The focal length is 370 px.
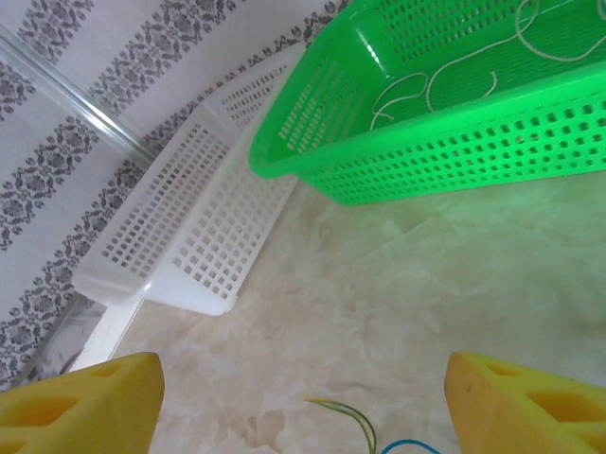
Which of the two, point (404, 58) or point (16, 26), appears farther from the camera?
point (16, 26)

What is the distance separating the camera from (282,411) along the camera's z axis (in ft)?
0.89

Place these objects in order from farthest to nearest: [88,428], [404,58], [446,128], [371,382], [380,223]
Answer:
[404,58] > [380,223] > [371,382] > [446,128] > [88,428]

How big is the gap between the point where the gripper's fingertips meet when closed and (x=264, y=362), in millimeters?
236

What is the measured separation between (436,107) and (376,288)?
0.633 ft

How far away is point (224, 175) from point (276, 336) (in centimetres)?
15.4

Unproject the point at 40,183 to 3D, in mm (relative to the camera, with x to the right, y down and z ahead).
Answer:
(-492, -90, 689)

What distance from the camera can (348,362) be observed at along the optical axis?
0.26 metres

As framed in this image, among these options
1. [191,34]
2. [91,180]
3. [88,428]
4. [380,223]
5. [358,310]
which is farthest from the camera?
[91,180]

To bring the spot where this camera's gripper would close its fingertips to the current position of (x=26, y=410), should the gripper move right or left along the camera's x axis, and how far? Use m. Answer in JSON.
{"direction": "left", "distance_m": 0.052}

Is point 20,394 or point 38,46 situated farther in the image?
point 38,46

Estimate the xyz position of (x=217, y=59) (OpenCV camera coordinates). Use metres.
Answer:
(-0.136, -0.273, 0.588)

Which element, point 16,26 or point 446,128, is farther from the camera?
point 16,26

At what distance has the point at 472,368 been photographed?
8.1cm

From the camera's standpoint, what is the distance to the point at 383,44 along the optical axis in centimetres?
42.3

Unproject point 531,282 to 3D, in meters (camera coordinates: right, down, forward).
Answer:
(0.131, 0.030, 0.212)

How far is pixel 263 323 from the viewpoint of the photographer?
34.4 cm

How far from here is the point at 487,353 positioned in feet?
0.67

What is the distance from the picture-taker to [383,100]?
42.9 cm

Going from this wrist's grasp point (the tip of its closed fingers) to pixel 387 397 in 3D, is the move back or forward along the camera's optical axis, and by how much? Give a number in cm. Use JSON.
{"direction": "forward", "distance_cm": 13.4}

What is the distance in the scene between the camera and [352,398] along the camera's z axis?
0.793 ft

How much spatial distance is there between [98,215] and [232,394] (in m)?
0.59

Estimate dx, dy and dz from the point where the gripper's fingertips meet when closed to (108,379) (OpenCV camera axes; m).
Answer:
(-0.040, -0.005, -0.019)

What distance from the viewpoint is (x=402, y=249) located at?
29.0 cm

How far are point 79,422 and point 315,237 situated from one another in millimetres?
315

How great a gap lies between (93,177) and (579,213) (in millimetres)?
812

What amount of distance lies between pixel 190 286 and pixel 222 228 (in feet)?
0.20
